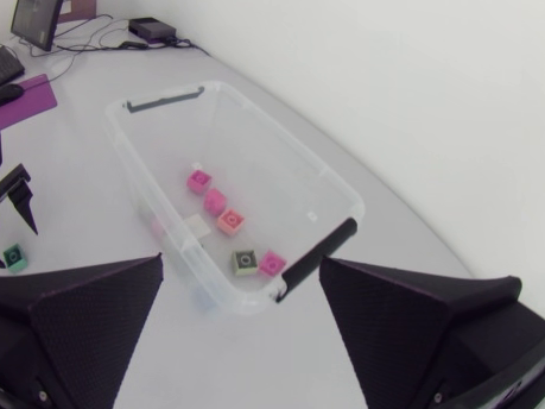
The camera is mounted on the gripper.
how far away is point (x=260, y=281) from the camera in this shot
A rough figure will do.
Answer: 15 in
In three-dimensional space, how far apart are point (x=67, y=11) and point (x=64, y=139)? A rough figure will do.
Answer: 73 in
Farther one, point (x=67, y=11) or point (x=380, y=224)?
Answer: point (x=67, y=11)
